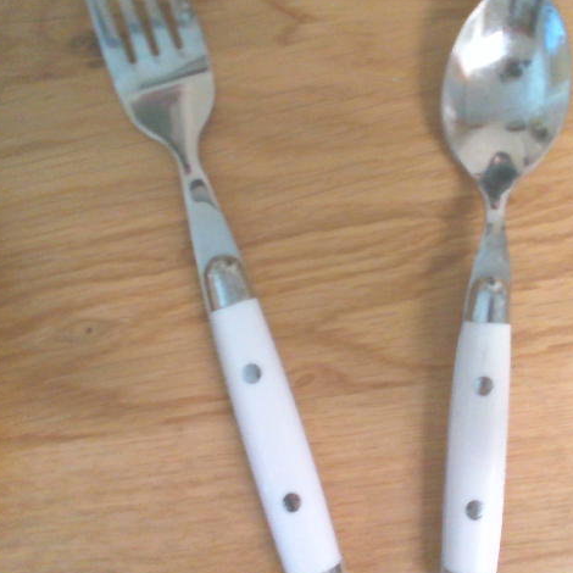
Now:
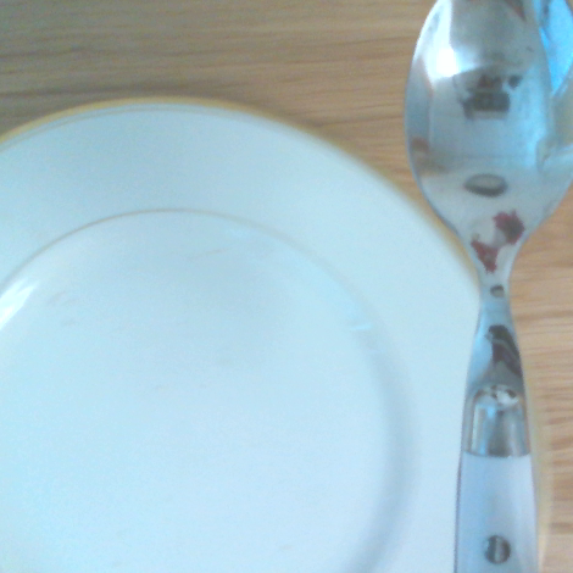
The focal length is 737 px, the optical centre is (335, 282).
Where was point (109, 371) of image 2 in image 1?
out of view
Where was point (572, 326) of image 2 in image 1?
[37, 166]
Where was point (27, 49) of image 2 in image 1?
out of view
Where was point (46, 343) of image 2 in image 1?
out of view
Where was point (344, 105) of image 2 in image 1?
out of view
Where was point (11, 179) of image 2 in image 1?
out of view
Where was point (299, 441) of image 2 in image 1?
out of view
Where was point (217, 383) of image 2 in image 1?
out of view
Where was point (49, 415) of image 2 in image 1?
out of view
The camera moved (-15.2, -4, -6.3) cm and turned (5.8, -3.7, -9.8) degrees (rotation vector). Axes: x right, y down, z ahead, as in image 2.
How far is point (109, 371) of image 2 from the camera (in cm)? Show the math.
Same point in image 1: out of view, so can't triangulate
Depth by eye ≈ 28.0 cm
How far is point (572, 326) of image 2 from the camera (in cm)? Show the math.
Same point in image 1: (37, 166)
Lens distortion: small
Corrected for the turn = (37, 166) rotated by (-5.8, 3.7, 9.8) degrees = (111, 200)
Disparity in x = 111 − 572 = -461 px
Pixels from centre = 111 − 335 = -224 px
Depth = (focal length × move right − pixels from centre × move ahead) ÷ disparity = (737 × (-15.2) − (-224) × (-6.3)) ÷ (-461) = (-11202.4 − 1411.2) ÷ (-461) = -12613.6 ÷ (-461) = 27.4 cm
